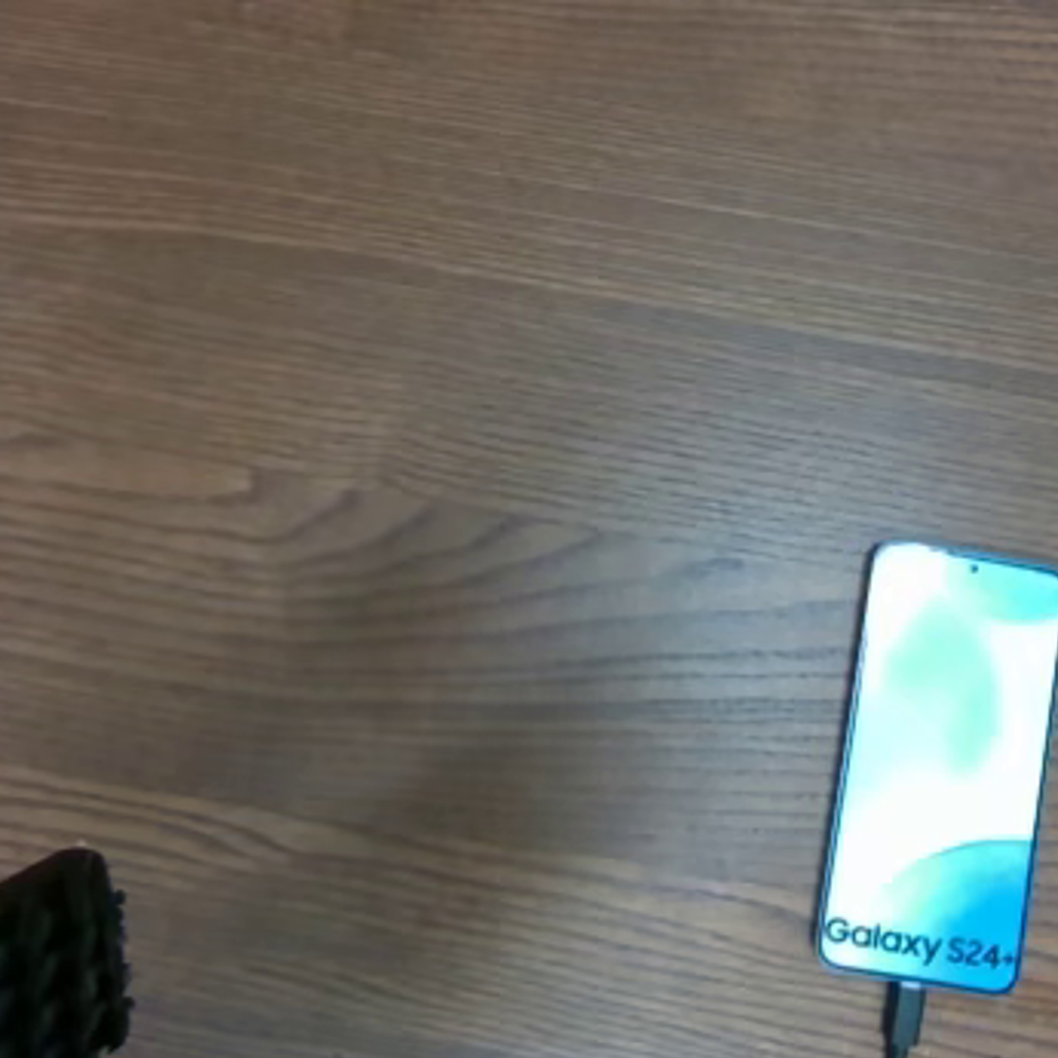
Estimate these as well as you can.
length estimate for the phone located at column 927, row 875 (metres): 0.156
the phone located at column 927, row 875 aperture needed (metres): 0.074
the phone located at column 927, row 875 range from camera (metres): 0.363
